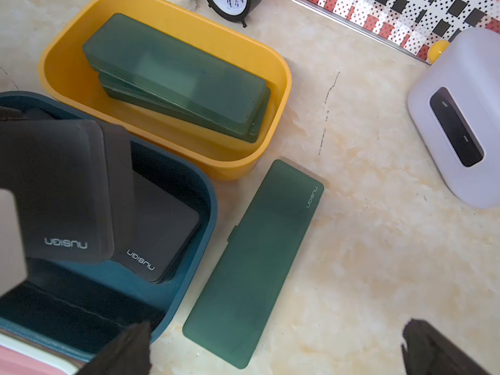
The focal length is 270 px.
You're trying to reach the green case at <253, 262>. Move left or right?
left
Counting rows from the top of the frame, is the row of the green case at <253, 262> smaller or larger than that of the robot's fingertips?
smaller
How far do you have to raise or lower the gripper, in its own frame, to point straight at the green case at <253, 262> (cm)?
down: 10
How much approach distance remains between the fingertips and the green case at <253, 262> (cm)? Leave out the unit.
16
